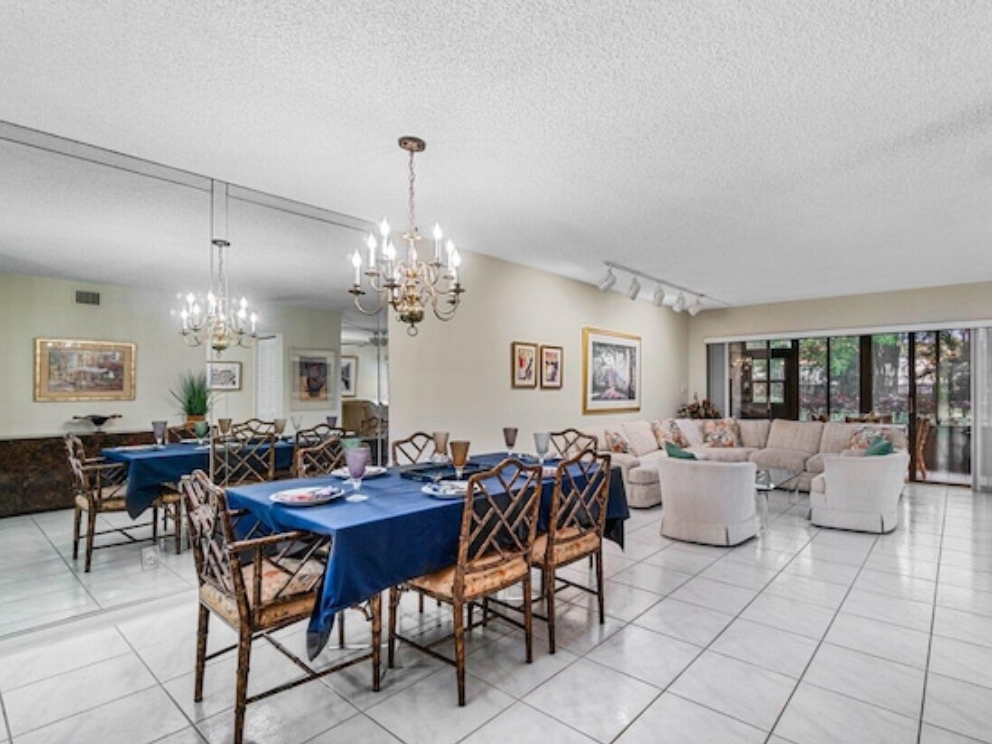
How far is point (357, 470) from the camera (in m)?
2.484
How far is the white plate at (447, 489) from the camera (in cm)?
249.4
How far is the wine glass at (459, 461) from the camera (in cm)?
269.9
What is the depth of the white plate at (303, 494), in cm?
228.1
